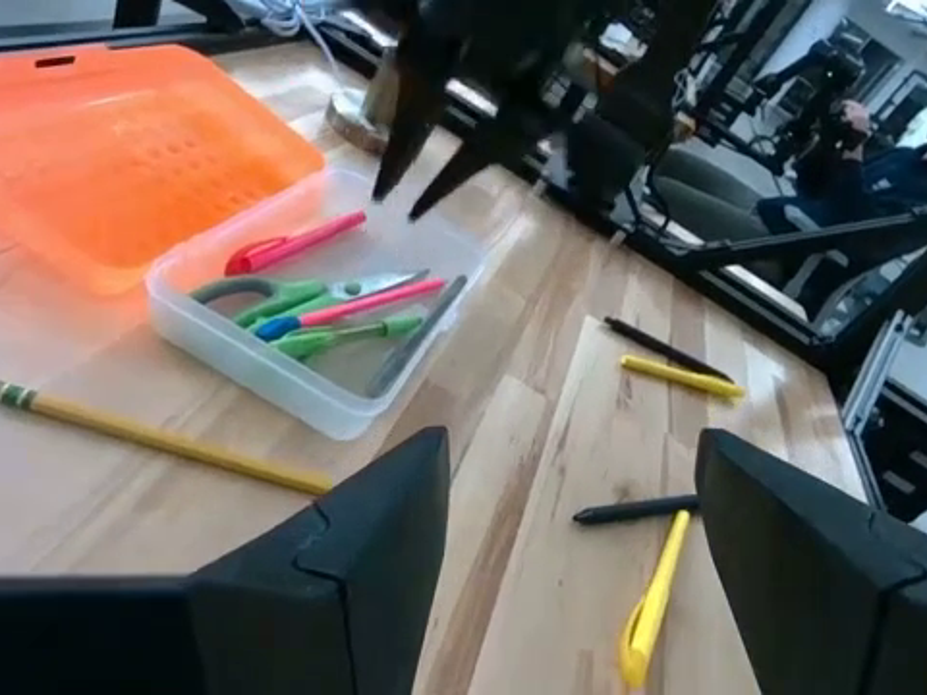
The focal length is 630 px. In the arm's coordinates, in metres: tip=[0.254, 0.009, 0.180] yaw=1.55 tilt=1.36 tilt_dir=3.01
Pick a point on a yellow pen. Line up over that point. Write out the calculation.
Yellow pen: at (640, 636)
Where the gripper would land: below the image
Error right in the image ≈ 0.149 m
Error up in the image ≈ 0.106 m
Image right, in the arm's axes = (cos(yaw), sin(yaw)) = (cos(1.55), sin(1.55)) = (0.021, 1.000)
Image up, in the arm's axes = (-sin(yaw), cos(yaw)) = (-1.000, 0.021)
Move = error right × image right + error up × image up = 0.149 × (0.021, 1.000) + 0.106 × (-1.000, 0.021) = (-0.103, 0.151) m
Goal = tip + move = (0.254, 0.009) + (-0.103, 0.151) = (0.151, 0.160) m
Length of the move = √((-0.103)² + 0.151²) = 0.183 m
Lined up before the move (within 0.02 m)? 0.183 ≥ 0.02, so no
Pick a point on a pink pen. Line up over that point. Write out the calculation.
Pink pen: at (275, 250)
Where the gripper would land: below the image
Error right in the image ≈ -0.107 m
Error up in the image ≈ 0.278 m
Image right, in the arm's axes = (cos(yaw), sin(yaw)) = (cos(1.55), sin(1.55)) = (0.021, 1.000)
Image up, in the arm's axes = (-sin(yaw), cos(yaw)) = (-1.000, 0.021)
Move = error right × image right + error up × image up = -0.107 × (0.021, 1.000) + 0.278 × (-1.000, 0.021) = (-0.280, -0.101) m
Goal = tip + move = (0.254, 0.009) + (-0.280, -0.101) = (-0.026, -0.092) m
Length of the move = √((-0.280)² + (-0.101)²) = 0.298 m
Lined up before the move (within 0.02 m)? 0.298 ≥ 0.02, so no
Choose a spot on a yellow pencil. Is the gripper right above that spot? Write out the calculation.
Yellow pencil: at (16, 396)
Where the gripper would land: below the image
Error right in the image ≈ -0.154 m
Error up in the image ≈ 0.118 m
Image right, in the arm's axes = (cos(yaw), sin(yaw)) = (cos(1.55), sin(1.55)) = (0.021, 1.000)
Image up, in the arm's axes = (-sin(yaw), cos(yaw)) = (-1.000, 0.021)
Move = error right × image right + error up × image up = -0.154 × (0.021, 1.000) + 0.118 × (-1.000, 0.021) = (-0.121, -0.152) m
Goal = tip + move = (0.254, 0.009) + (-0.121, -0.152) = (0.133, -0.143) m
Length of the move = √((-0.121)² + (-0.152)²) = 0.194 m
Lined up (within 0.02 m)? 0.194 ≥ 0.02, so no
